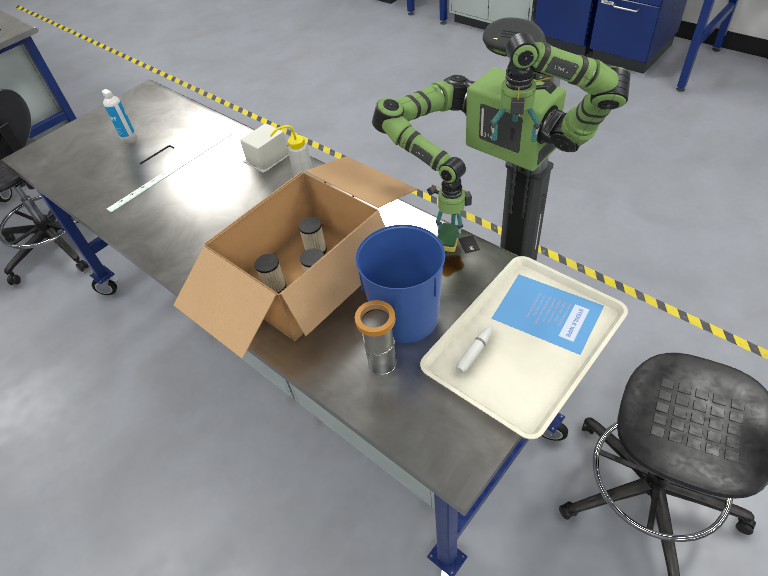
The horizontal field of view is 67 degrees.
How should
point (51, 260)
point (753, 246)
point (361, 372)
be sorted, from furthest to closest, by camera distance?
point (51, 260), point (753, 246), point (361, 372)

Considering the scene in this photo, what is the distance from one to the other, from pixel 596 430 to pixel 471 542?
65.5cm

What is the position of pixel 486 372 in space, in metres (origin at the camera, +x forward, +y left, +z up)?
(1.595, -0.283, -0.233)

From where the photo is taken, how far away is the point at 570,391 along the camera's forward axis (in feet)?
4.969

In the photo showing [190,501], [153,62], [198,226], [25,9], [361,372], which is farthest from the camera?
[25,9]

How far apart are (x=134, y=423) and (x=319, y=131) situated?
230.0 centimetres

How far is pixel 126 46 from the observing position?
5.145 m

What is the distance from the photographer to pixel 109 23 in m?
5.500

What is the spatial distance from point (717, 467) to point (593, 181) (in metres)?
2.128

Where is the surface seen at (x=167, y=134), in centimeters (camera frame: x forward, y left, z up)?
(252.7, 94.7, 67.1)

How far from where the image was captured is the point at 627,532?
2132mm

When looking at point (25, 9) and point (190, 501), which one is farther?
point (25, 9)

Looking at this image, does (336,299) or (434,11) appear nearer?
(336,299)

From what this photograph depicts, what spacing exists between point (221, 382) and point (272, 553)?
0.844m

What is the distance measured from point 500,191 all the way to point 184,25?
3659 millimetres

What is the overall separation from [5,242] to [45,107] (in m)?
1.086

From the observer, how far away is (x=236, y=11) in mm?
5424

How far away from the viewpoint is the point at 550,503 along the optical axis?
87.58 inches

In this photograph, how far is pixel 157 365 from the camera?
281.9 centimetres

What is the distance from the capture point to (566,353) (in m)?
1.613

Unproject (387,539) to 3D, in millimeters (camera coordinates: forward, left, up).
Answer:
(2191, -13, -953)

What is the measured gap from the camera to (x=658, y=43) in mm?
4033

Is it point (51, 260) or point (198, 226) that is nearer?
point (198, 226)
